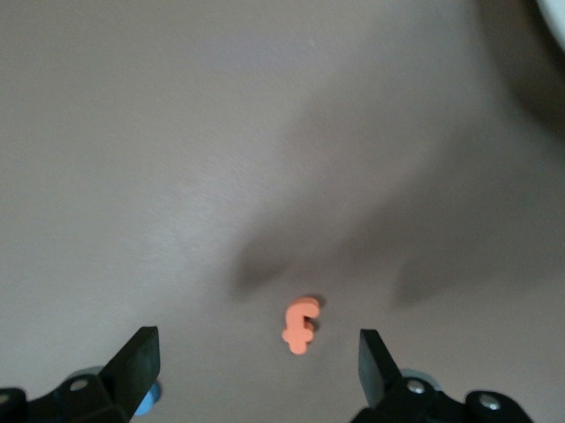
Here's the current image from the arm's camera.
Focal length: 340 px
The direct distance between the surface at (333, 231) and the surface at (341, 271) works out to 2.3 centimetres.
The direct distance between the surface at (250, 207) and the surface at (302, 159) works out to 3.8 centimetres.
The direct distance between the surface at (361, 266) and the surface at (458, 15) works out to 12.6 centimetres.
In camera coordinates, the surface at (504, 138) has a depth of 15.8 centimetres.
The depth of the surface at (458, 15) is 15.2 centimetres.
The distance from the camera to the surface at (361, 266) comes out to 18.0 centimetres.
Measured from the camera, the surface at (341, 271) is 18.2 centimetres away.
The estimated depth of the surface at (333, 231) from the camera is 17.9 centimetres.
